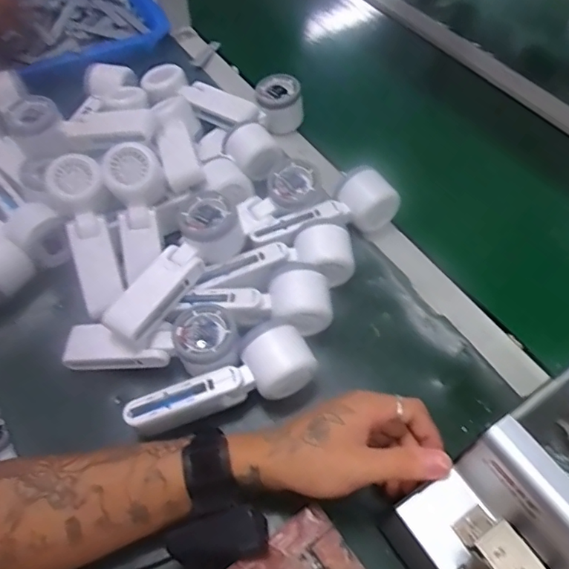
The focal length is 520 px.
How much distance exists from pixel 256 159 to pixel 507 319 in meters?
0.910

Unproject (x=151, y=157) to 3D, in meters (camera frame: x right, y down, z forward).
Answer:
(-0.133, -0.126, 0.513)

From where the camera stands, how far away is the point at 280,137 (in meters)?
0.655

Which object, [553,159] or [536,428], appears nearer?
[536,428]

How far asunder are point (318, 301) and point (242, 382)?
103 mm

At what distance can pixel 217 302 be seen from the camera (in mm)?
481

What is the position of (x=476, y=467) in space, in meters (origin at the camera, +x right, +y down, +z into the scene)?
(0.132, 0.126, 0.354)

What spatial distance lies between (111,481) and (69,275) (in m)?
0.237

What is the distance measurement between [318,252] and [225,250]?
0.304 feet

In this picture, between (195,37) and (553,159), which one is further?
(553,159)

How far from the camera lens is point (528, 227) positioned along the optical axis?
1234mm

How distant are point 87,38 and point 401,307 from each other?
0.547m

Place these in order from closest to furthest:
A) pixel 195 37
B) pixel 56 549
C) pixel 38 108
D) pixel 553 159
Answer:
pixel 56 549, pixel 38 108, pixel 195 37, pixel 553 159

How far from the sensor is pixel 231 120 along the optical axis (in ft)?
2.061

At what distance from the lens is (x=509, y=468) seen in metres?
0.304

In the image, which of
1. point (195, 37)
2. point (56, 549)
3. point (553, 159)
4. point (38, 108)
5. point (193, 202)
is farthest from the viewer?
point (553, 159)

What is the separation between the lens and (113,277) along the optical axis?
0.534 m

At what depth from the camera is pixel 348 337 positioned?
537 mm

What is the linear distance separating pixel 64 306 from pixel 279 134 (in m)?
0.338

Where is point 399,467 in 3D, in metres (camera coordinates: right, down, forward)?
(0.079, 0.127, 0.357)

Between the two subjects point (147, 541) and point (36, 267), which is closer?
point (147, 541)

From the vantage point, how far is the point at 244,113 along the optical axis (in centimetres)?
63.1

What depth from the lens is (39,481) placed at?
1.204 feet
